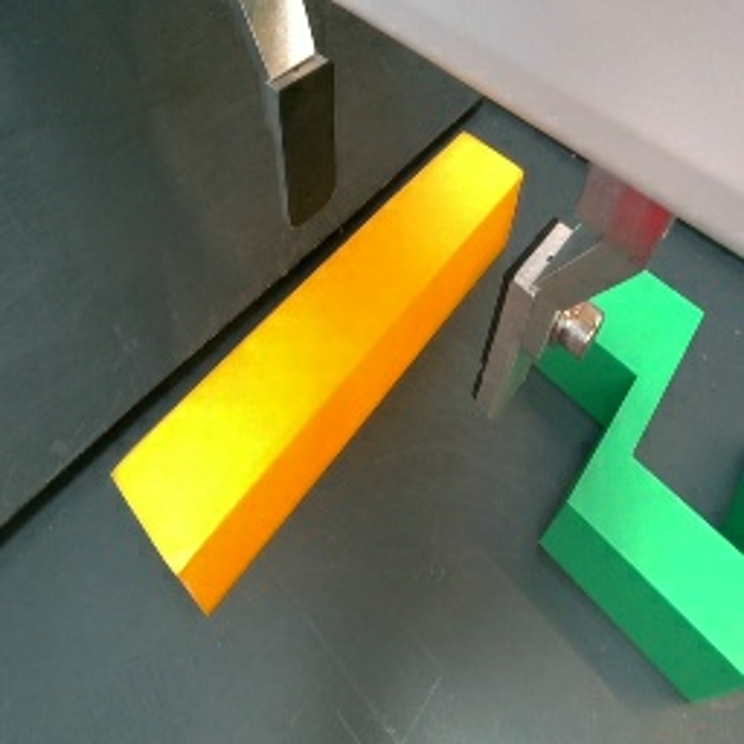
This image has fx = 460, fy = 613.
Q1. After the yellow-orange bar and the green notched block at pixel 669,579 trade places, the green notched block at pixel 669,579 ends up on which side of where it started in the image, left or right? Format: JSON
A1. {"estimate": "left"}

Q2. Exchanging the green notched block at pixel 669,579 with the yellow-orange bar, does the yellow-orange bar travel toward the image's left or right side? Format: JSON
A2. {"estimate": "right"}

